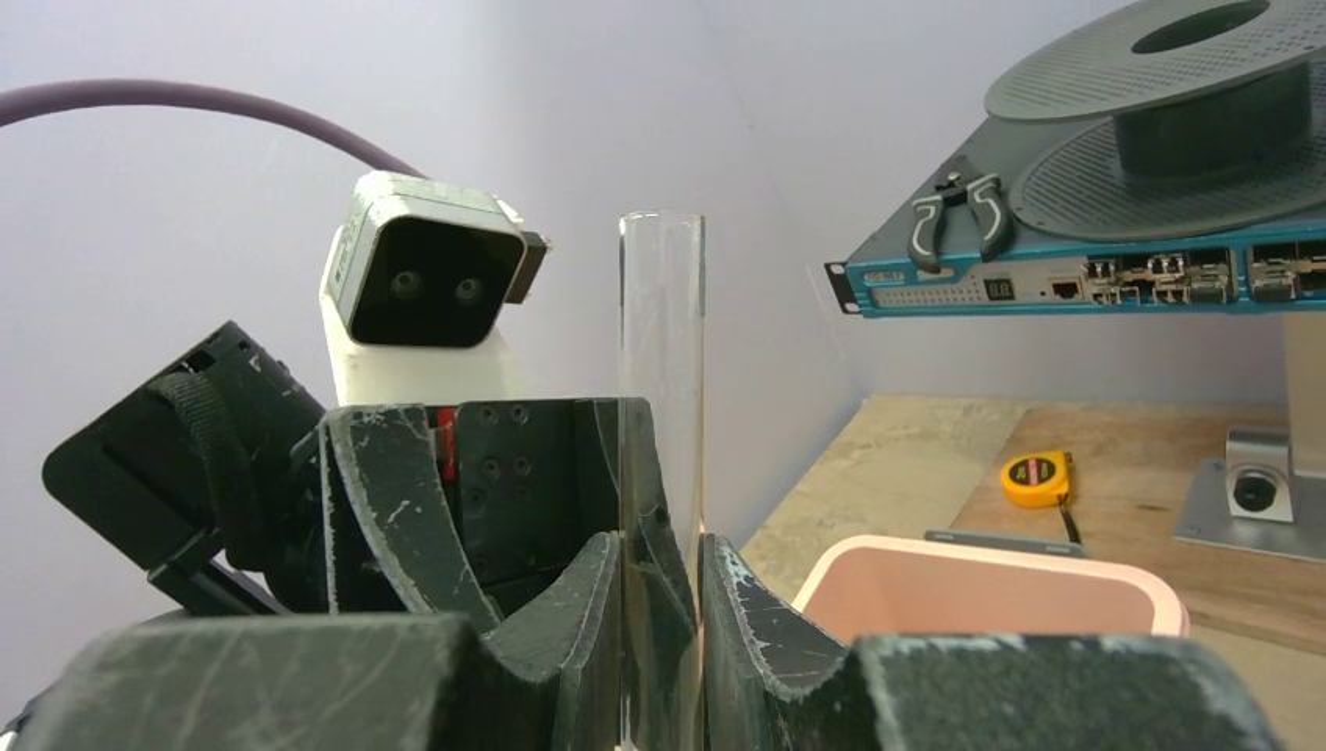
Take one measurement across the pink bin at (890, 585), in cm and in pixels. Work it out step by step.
True span ≈ 20.8 cm
Edge pixels: (801, 590), (1163, 583)
Span in the image = √((1163 − 801)² + (590 − 583)²) = 362 px
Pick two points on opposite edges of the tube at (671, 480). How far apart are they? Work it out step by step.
True span ≈ 1.6 cm
Edge pixels: (619, 480), (702, 481)
Span in the image = √((702 − 619)² + (481 − 480)²) = 83 px
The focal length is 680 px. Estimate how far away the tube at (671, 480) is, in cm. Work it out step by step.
Depth = focal length × true span / span in the image = 680 × 1.6 / 83 = 13.1 cm
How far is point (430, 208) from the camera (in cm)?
17.6
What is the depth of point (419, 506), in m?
0.152
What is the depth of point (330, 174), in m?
0.518
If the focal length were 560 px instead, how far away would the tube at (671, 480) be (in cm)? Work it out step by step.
Depth = focal length × true span / span in the image = 560 × 1.6 / 83 = 10.8 cm
